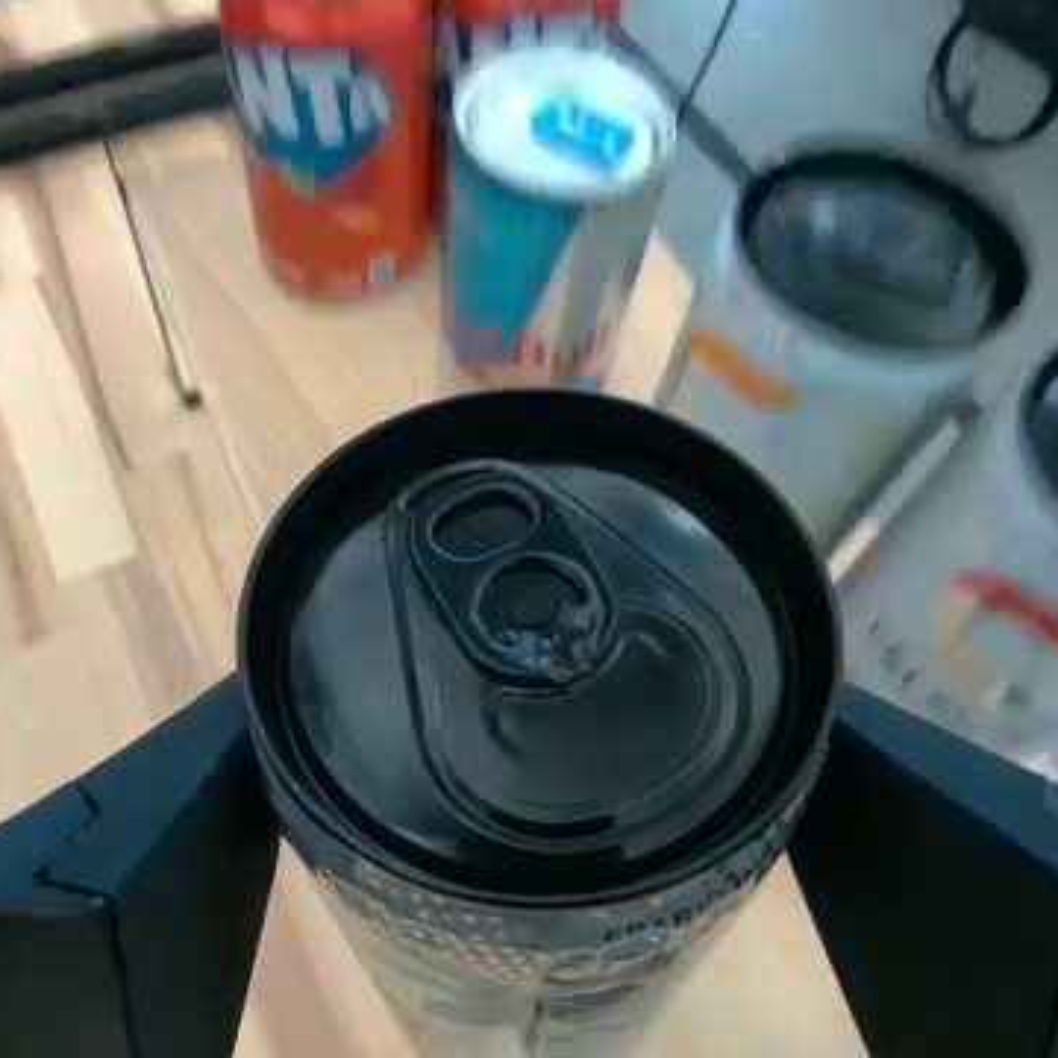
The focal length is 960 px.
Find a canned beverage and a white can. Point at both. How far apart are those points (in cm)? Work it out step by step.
Canned beverage: pixel (536, 615), depth: about 8.8 cm
White can: pixel (818, 371), depth: about 16.7 cm
Offset across the image: about 6.8 cm
Depth offset = 16.7 - 8.8 = 7.9 cm
Distance = sqrt(offset across the image^2 + depth offset^2) = sqrt(6.8^2 + 7.9^2) = 10.4 cm
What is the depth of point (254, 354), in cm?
35.0
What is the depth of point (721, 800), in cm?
8.1
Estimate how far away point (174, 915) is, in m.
0.070
